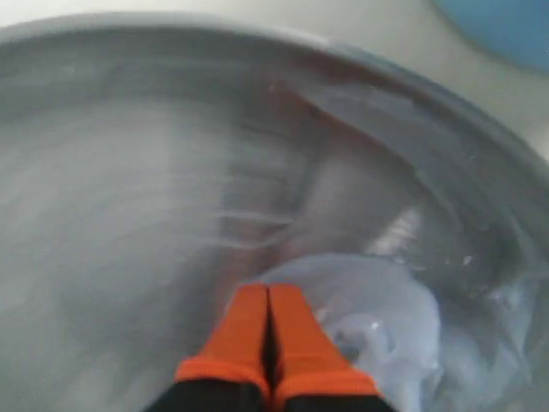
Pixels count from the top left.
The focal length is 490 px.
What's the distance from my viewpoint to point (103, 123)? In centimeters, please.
approximately 11.5 centimeters
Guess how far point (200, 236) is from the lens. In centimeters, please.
approximately 12.0 centimeters
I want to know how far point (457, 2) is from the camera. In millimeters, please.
approximately 114 millimeters
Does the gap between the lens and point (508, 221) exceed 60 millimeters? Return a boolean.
true
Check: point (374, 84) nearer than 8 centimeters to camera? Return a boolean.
false
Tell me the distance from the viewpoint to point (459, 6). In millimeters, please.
approximately 114 millimeters
